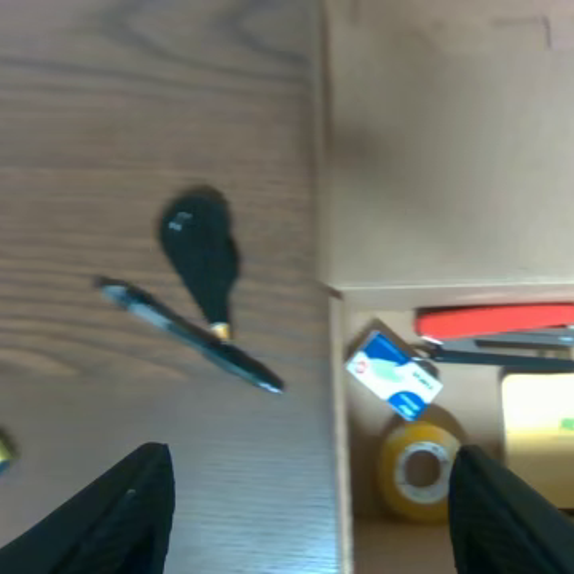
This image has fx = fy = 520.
**Sliding the camera sideways to centre the tape roll, which way should it move, right or left?
[A] right
[B] left**
A

**Hit the tape roll sideways toward the farthest side edge of the frame. Which way is that, right or left?
[A] right
[B] left**
B

